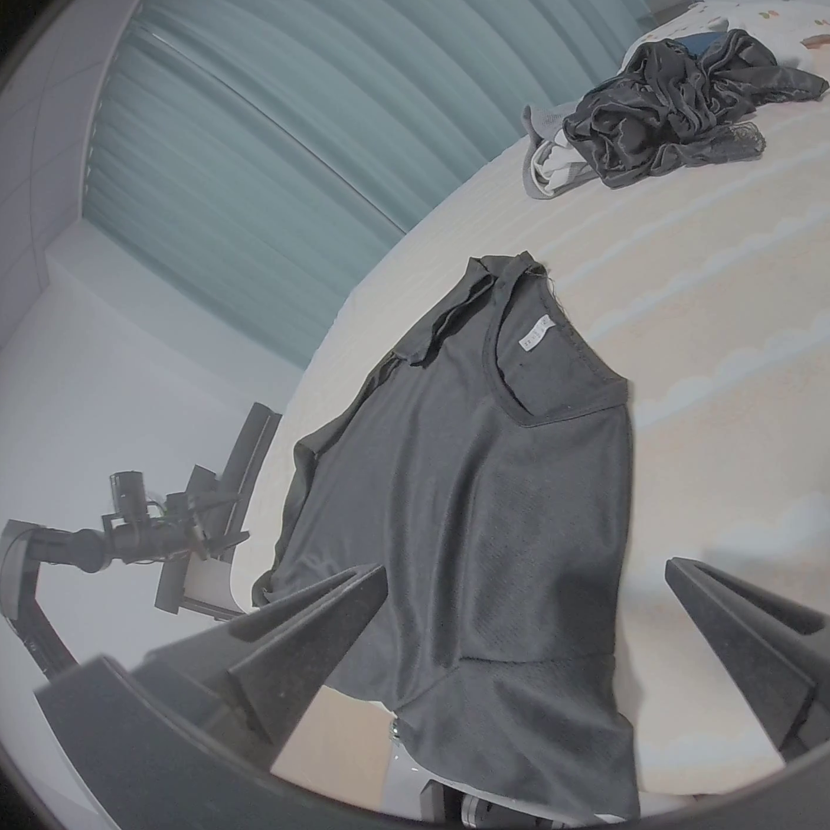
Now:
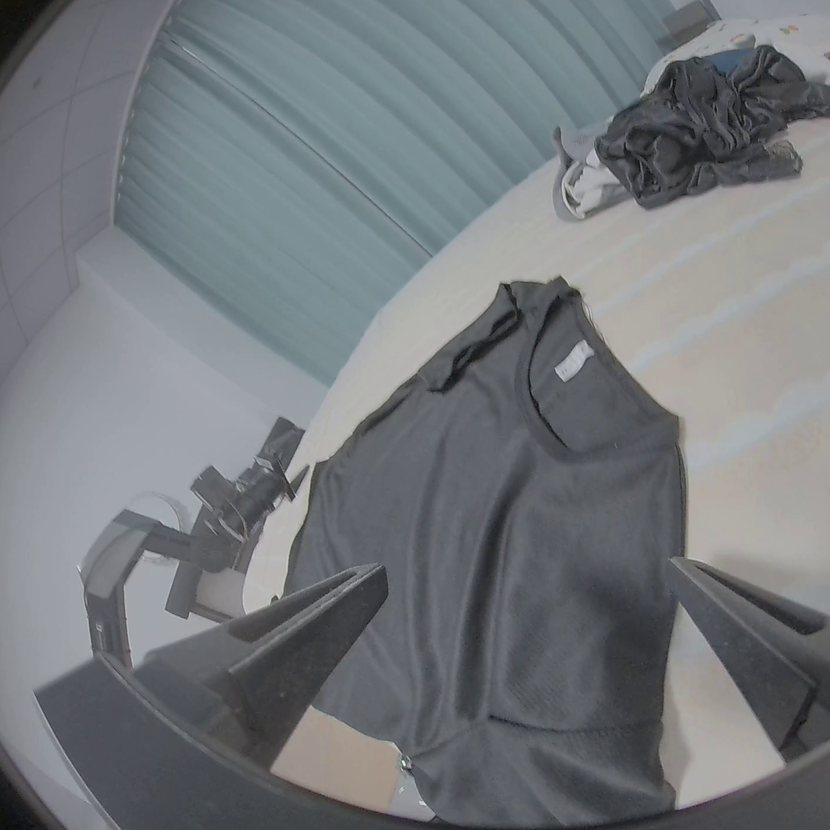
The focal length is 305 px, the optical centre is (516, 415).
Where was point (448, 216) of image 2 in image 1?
[423, 196]
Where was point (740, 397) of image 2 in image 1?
[684, 361]
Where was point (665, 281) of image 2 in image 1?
[623, 257]
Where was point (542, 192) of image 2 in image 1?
[513, 170]
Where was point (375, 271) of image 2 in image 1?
[349, 250]
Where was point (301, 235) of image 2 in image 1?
[273, 216]
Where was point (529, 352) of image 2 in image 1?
[497, 326]
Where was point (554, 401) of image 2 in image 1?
[518, 371]
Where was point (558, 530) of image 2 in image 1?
[519, 486]
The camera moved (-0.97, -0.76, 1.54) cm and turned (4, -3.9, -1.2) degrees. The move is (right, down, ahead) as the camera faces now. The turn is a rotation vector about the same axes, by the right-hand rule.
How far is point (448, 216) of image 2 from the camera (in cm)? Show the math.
Same point in image 1: (423, 196)
Lens distortion: too large to triangulate
Depth by eye ≈ 141.1 cm
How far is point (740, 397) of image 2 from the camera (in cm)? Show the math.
Same point in image 1: (684, 361)
Lens distortion: too large to triangulate
Depth by eye ≈ 13.1 cm
